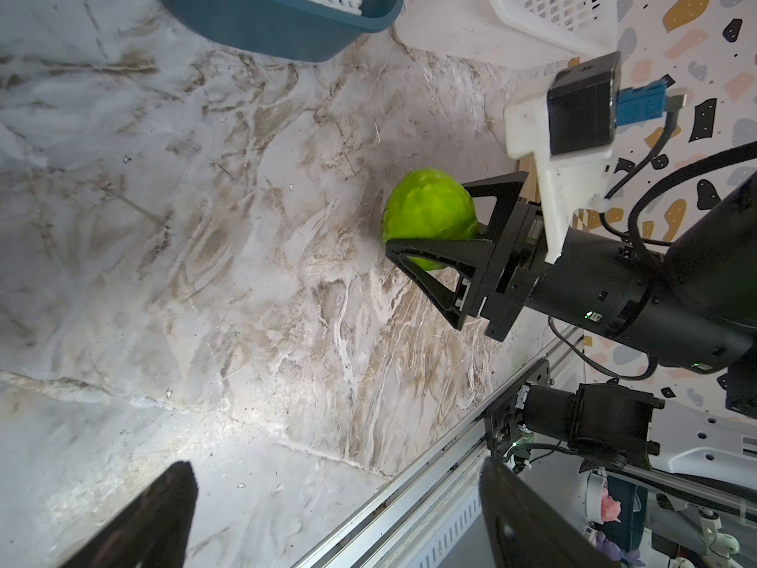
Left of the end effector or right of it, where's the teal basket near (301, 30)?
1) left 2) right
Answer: 1
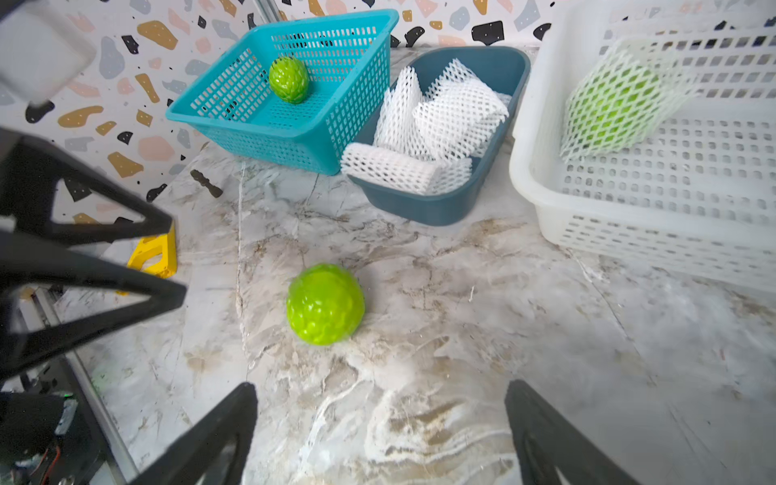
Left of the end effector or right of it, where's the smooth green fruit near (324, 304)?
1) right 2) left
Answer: 2
